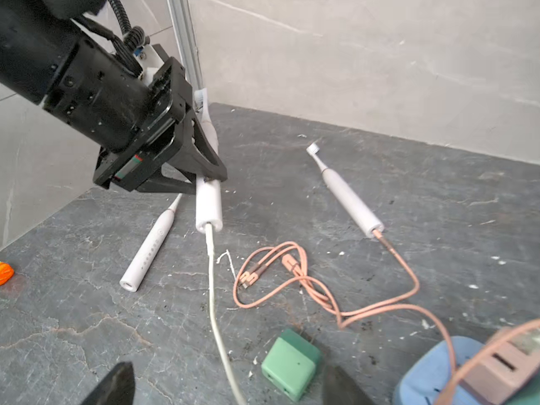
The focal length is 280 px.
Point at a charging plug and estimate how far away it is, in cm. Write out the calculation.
Pixel: (505, 370)
Edges: (475, 397), (539, 341)
Apparent span = √((539 − 475)² + (397 − 341)²) = 85 px
True span ≈ 5.7 cm
Depth = focal length × true span ÷ apparent span = 280 × 5.7 ÷ 85 = 18.8 cm
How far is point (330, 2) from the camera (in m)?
0.482
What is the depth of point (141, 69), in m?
0.232
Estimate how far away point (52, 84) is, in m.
0.160
